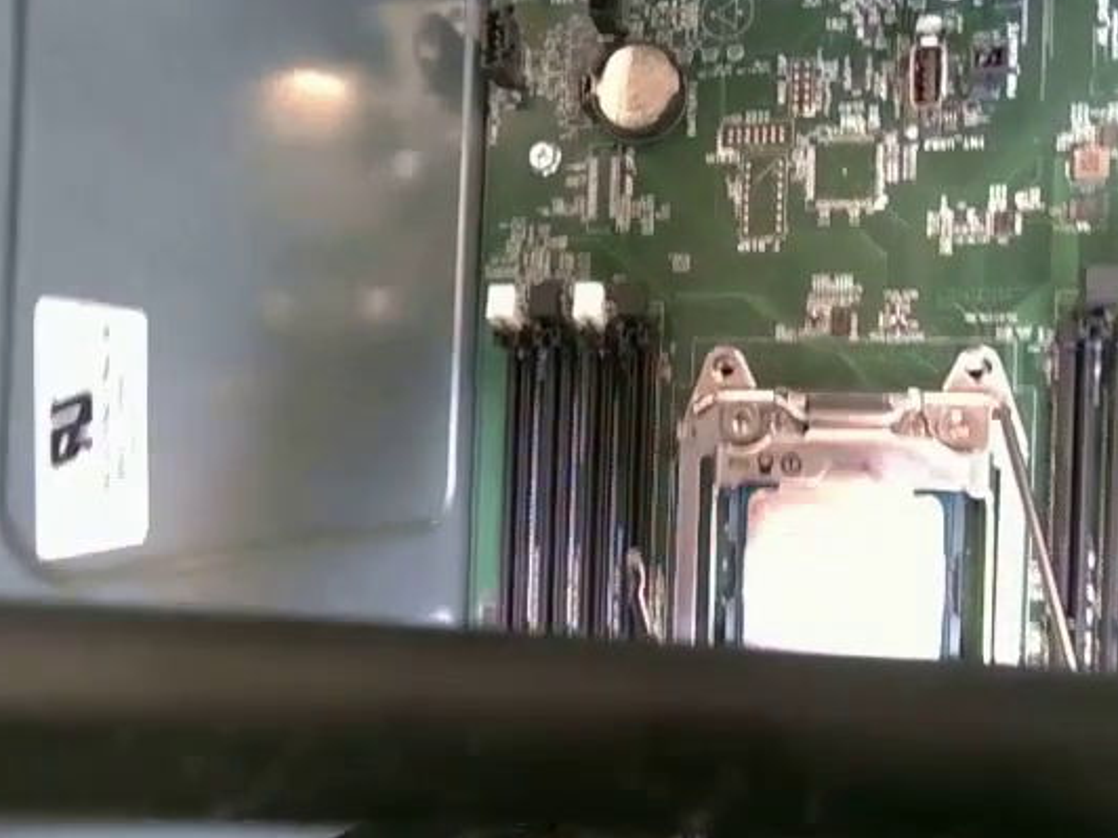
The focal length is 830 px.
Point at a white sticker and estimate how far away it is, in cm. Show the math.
Location: (93, 486)
Opposite edges: (91, 303), (91, 553)
Span in the image = 553 − 303 = 250 px
Physical span ≈ 3.1 cm
Depth = focal length × physical span / span in the image = 830 × 3.1 / 250 = 10.3 cm
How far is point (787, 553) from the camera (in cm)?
18.3
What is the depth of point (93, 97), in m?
0.100
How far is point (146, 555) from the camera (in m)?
0.111
